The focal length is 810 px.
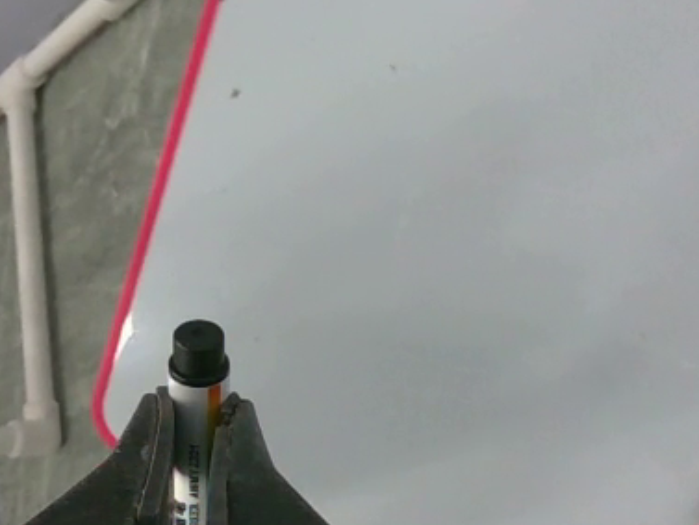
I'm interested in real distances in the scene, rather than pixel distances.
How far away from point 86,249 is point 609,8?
1.740 ft

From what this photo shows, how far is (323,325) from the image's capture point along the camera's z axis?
0.366m

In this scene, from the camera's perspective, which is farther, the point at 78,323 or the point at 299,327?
the point at 78,323

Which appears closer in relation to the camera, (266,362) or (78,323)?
(266,362)

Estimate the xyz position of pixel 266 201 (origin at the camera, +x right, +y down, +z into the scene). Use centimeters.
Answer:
(-3.8, -2.7, 36.0)

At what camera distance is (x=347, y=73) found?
1.132ft

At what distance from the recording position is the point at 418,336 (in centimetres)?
36.1

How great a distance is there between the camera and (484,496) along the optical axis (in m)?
0.367

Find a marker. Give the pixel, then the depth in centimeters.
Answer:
(199,357), 13.0 centimeters

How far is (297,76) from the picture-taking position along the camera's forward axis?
0.348 metres

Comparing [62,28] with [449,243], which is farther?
[62,28]

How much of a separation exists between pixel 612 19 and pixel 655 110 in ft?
0.126

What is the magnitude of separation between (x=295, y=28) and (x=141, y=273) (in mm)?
132

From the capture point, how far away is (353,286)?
36.1cm

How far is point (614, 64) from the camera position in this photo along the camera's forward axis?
33.0cm

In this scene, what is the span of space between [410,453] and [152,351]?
5.15 inches

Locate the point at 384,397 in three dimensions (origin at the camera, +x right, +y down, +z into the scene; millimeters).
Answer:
(15, 61, 367)

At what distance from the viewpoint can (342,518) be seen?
37.9 cm
